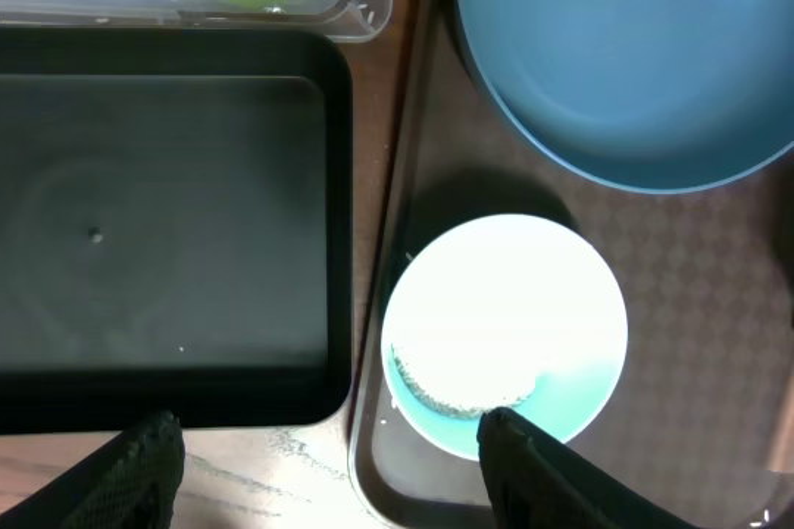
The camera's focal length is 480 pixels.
Q1. How far does the brown tray at <678, 435> lie from the point of view of this shot? Report lengths in mm.
A1. Roughly 289 millimetres.

Q2. Verify: TCP axis passes within 49 millimetres of the black tray at <103, 169>. (Y/N)
A2. N.

Q3. I want to know the distance between the gripper fingertips and the blue dish at <641, 85>. Report lengths in mm.
A3. Roughly 279 millimetres.

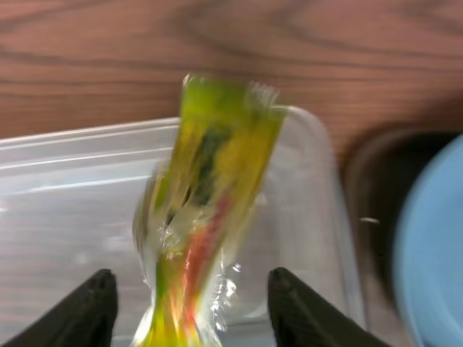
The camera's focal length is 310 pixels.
Q4. How far does the blue dish at <445, 239> lie from the point of view of this shot? Report lengths in mm.
A4. Roughly 216 millimetres.

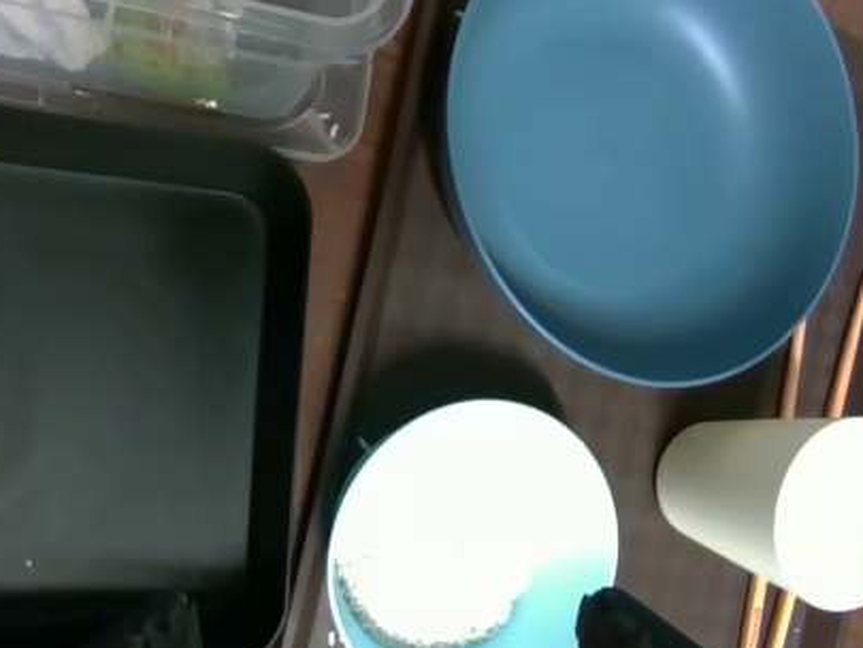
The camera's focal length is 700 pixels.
Q5. How far does the blue dish at <650, 116> lie from the point of view of this shot? Report lengths in mm.
A5. Roughly 330 millimetres.

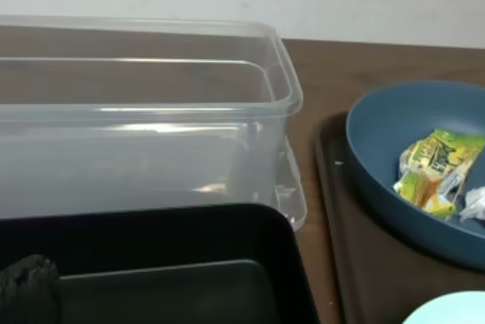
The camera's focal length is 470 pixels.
Q6. How far does the brown tray at <393, 276> lie from the point of view of this shot? Report lengths in mm.
A6. Roughly 302 millimetres.

